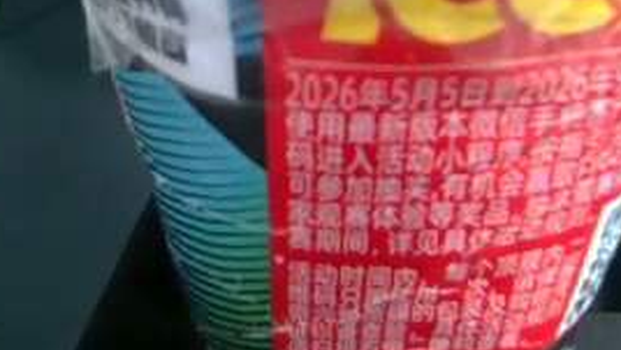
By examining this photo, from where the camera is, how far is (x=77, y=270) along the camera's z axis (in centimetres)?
28.4

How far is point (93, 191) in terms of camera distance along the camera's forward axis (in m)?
0.307

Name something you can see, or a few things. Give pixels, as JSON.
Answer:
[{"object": "can", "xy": [441, 40]}]

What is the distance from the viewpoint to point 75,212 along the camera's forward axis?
0.299 metres

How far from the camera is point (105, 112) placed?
0.333 metres
